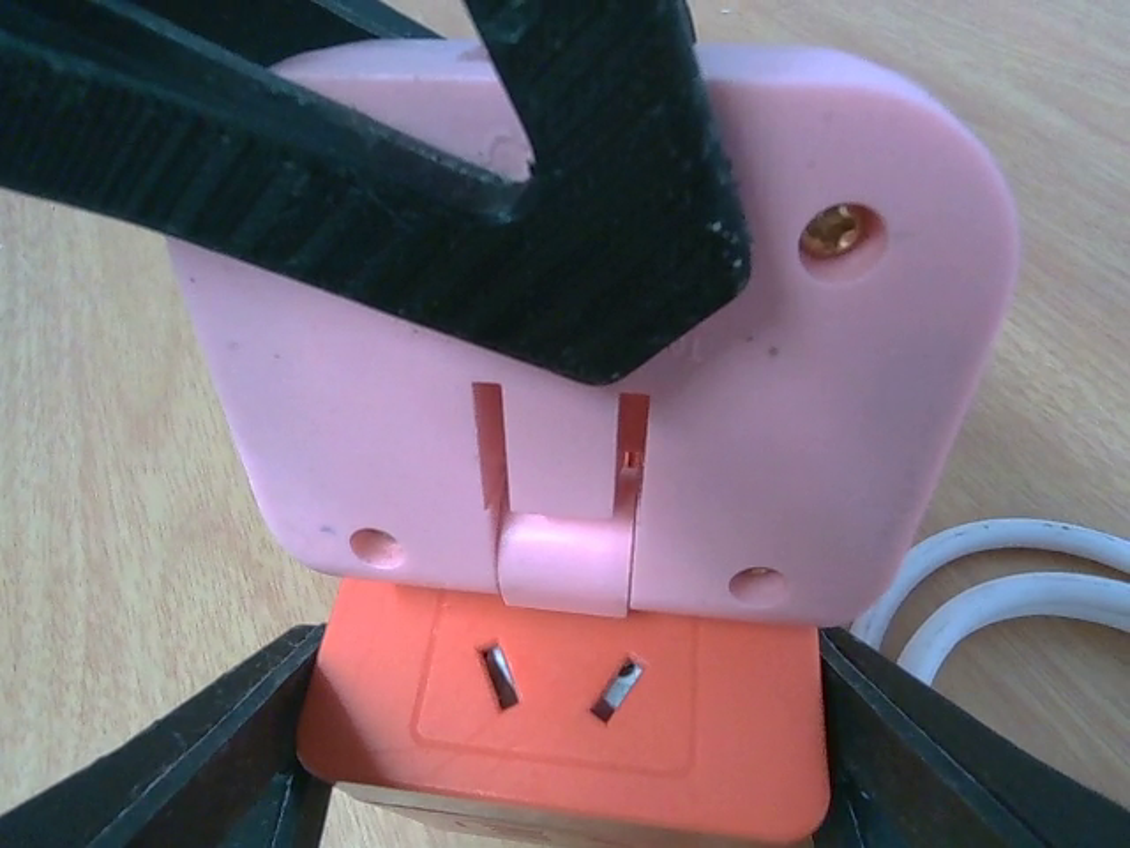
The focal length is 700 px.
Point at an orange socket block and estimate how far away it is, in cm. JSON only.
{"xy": [477, 714], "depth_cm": 7.5}
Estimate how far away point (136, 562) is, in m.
0.20
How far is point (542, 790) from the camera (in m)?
0.07
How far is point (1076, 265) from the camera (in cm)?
22.8
